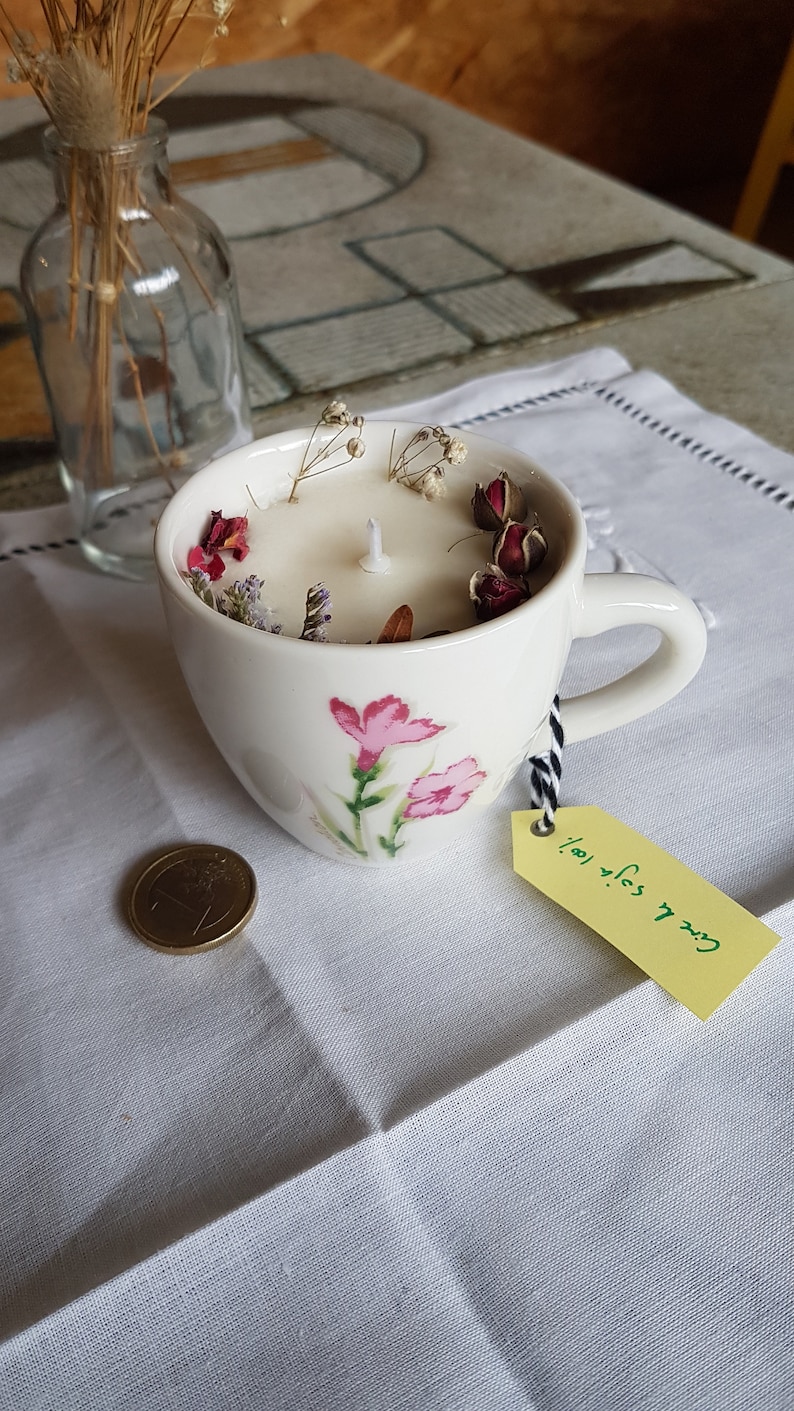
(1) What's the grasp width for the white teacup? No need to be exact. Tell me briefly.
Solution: Just about 9cm.
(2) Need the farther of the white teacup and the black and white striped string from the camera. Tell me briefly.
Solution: It would be the black and white striped string.
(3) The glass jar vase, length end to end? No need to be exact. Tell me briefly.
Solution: Around 10cm, longest side.
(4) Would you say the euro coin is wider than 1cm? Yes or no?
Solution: Yes
